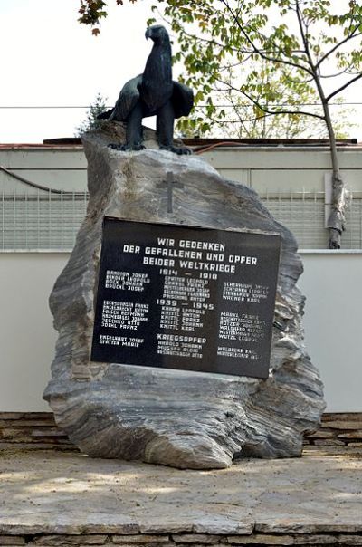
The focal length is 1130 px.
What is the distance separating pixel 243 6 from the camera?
50.1 ft

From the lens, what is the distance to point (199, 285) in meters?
9.41

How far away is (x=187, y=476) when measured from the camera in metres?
8.09

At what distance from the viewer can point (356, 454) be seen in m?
9.89

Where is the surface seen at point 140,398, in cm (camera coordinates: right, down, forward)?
(-32, 99, 888)

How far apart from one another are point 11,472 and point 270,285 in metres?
2.70

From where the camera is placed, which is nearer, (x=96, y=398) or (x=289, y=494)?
(x=289, y=494)

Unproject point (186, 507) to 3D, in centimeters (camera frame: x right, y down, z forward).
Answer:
(4, 142, 688)

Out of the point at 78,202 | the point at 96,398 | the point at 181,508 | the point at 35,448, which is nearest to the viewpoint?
the point at 181,508

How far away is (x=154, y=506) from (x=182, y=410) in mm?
1899

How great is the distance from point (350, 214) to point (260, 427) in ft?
16.8

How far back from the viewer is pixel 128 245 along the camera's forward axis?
9430mm

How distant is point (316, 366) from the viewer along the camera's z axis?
10719mm

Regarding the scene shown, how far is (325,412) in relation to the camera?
10617mm

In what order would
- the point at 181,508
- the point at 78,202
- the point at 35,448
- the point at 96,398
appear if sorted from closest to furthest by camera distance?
the point at 181,508, the point at 96,398, the point at 35,448, the point at 78,202

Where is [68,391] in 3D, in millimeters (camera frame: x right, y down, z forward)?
(-894, 937, 8961)

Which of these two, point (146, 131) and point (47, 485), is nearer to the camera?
point (47, 485)

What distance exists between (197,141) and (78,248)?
6170mm

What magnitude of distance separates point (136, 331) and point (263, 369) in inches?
43.1

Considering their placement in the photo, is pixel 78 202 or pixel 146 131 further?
pixel 78 202

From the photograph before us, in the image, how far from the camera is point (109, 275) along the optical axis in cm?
934

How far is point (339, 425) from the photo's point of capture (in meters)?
10.7

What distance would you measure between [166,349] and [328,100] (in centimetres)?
718
